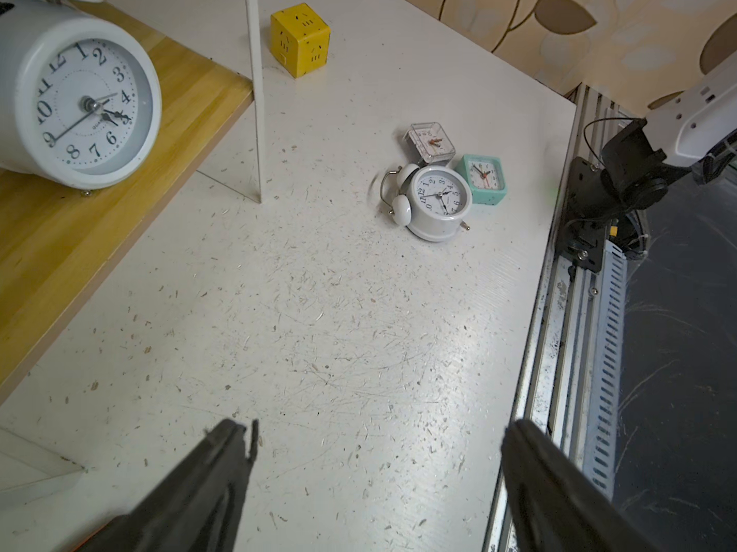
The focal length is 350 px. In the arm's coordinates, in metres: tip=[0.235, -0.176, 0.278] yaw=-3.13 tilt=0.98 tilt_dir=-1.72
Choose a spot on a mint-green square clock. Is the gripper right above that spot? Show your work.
Mint-green square clock: pixel (480, 169)
Going straight down, the gripper lands at: (311, 438)
Offset right in the image ~ 0.209 m
Offset up in the image ~ 0.314 m
Image right, in the arm's axes = (cos(yaw), sin(yaw)) = (cos(-3.13), sin(-3.13)) = (-1.000, -0.012)
Image up, in the arm's axes = (-sin(yaw), cos(yaw)) = (0.012, -1.000)
Move = offset right * image right + offset up * image up = 0.209 * (-1.000, -0.012) + 0.314 * (0.012, -1.000) = (-0.205, -0.317) m
New position = tip + move = (0.235, -0.176) + (-0.205, -0.317) = (0.030, -0.493) m
Length of the move = sqrt((-0.205)**2 + (-0.317)**2) = 0.378 m
Lined up (within 0.02 m)? 0.378 >= 0.02, so no
